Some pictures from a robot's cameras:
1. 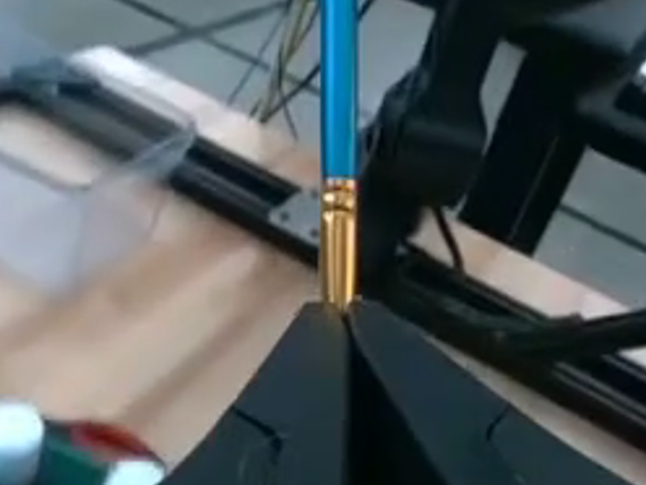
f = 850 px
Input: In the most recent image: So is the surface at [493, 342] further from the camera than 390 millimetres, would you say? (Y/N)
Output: Y
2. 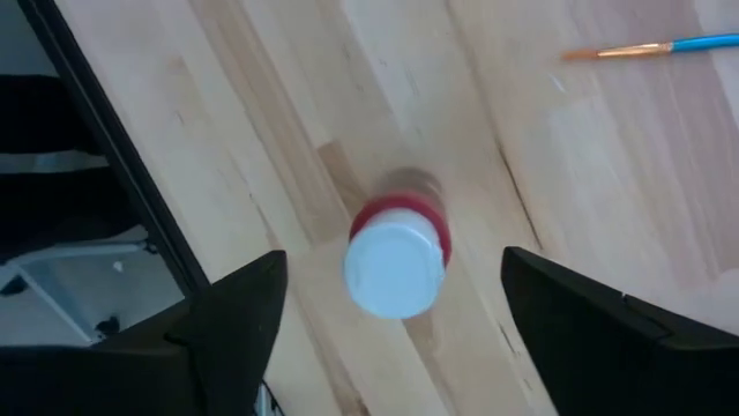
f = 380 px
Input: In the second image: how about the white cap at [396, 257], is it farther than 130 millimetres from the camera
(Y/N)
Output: N
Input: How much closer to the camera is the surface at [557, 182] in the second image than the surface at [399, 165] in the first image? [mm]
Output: 419
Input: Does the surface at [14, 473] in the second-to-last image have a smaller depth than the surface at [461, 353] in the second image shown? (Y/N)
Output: N
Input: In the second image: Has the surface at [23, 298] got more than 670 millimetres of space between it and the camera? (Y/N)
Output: Y
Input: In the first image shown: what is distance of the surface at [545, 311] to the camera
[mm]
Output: 720
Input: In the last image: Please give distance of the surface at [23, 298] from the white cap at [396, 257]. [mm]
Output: 1704
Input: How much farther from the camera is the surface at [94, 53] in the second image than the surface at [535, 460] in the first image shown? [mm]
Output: 137
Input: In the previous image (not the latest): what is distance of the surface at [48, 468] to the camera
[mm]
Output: 386
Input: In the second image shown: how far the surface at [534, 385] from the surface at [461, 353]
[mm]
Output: 43
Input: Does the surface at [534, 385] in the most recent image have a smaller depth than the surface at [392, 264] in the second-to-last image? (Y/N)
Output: Y
